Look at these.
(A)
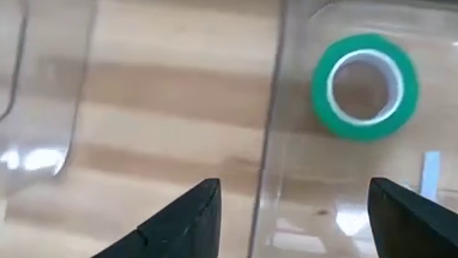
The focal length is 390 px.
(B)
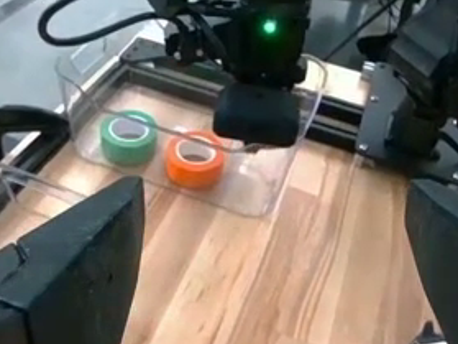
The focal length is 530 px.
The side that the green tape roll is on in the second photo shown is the left.
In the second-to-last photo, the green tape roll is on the right.
